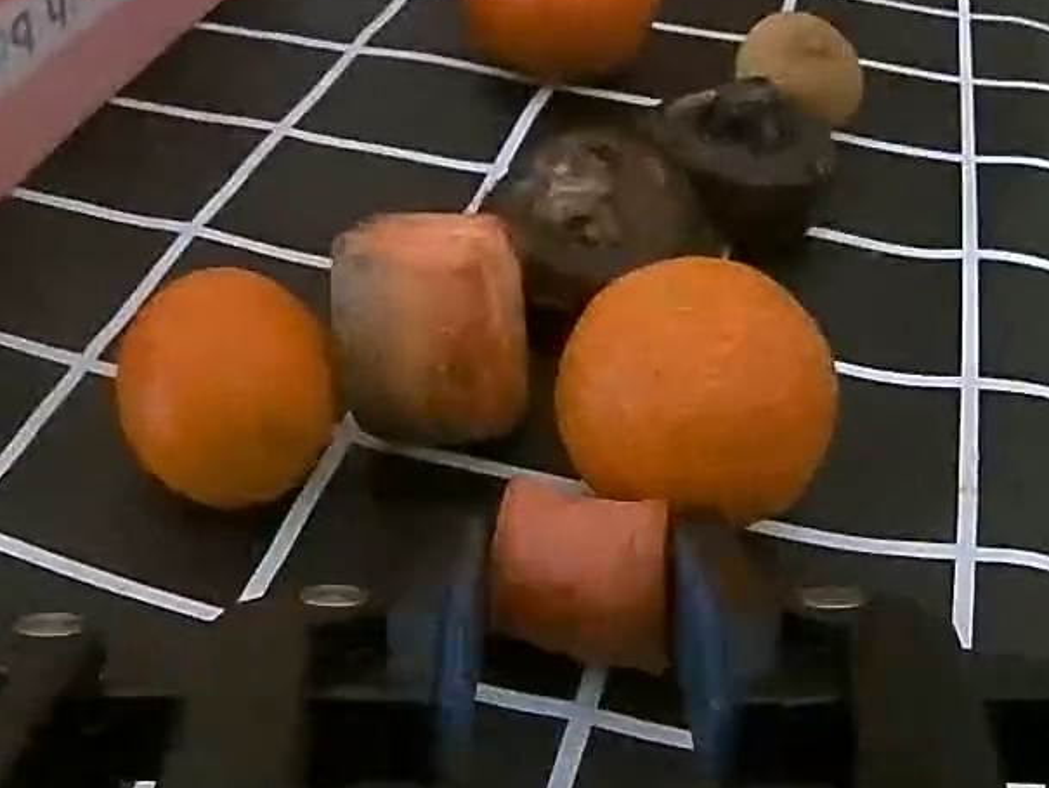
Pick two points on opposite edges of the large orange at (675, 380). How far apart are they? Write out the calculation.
Real size ≈ 3.8 cm
Edge pixels: (567, 344), (833, 433)
Size in the image = √((833 - 567)² + (433 - 344)²) = 280 px
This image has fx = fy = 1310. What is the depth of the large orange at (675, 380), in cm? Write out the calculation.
Distance = focal length · real size / size in the image = 1310 · 3.8 / 280 = 17.8 cm
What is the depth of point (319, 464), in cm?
18.8
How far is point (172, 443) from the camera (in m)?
0.17
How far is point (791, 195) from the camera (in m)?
0.23
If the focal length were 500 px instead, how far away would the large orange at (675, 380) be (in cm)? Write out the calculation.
Distance = focal length · real size / size in the image = 500 · 3.8 / 280 = 6.8 cm
